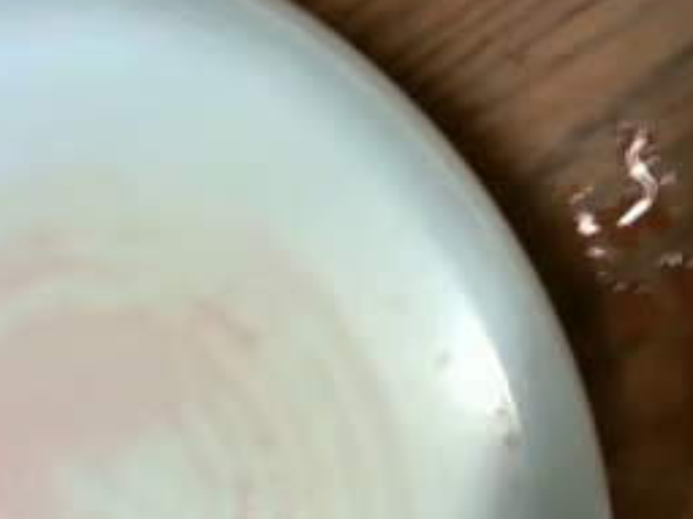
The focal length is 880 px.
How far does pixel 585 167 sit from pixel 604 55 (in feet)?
0.053

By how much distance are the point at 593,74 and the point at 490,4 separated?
0.061 feet

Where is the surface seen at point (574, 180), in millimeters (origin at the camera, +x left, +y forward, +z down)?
(-35, 130, -12)

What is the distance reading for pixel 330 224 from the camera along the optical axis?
13.3 cm

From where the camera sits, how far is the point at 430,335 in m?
0.131

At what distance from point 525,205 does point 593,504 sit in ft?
0.153

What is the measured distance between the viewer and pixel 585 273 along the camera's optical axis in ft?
0.431

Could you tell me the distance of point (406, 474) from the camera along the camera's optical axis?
13.7cm

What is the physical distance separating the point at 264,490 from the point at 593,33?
8.8 centimetres

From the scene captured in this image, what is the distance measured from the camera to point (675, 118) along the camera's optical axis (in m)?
0.123

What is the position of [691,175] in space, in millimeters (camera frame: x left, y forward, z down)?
(-50, 123, -12)

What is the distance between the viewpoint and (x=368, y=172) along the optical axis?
0.129 metres

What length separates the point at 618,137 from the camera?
127mm

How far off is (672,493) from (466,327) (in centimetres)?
4.3

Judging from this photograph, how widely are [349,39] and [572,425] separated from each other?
69 mm

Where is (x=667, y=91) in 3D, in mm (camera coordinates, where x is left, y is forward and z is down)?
(-46, 123, -24)

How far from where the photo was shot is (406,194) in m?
0.127

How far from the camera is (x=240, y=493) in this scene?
147 millimetres
